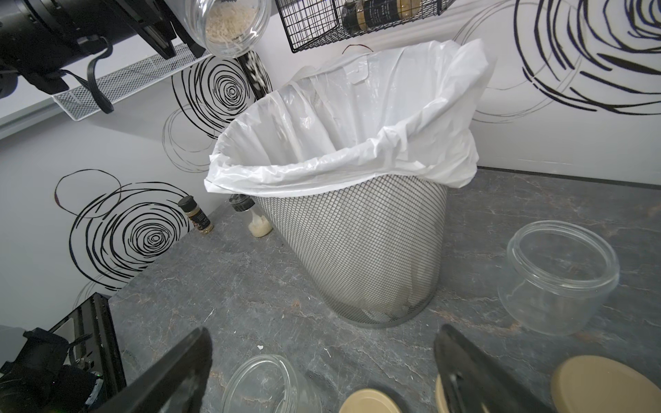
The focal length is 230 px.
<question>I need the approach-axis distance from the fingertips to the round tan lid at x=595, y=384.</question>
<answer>0.069 m</answer>
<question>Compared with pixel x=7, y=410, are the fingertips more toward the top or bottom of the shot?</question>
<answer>Top</answer>
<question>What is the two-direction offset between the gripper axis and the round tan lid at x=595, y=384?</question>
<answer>Right 0.265 m, then down 0.159 m</answer>
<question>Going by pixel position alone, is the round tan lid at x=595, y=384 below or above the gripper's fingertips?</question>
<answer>Below</answer>
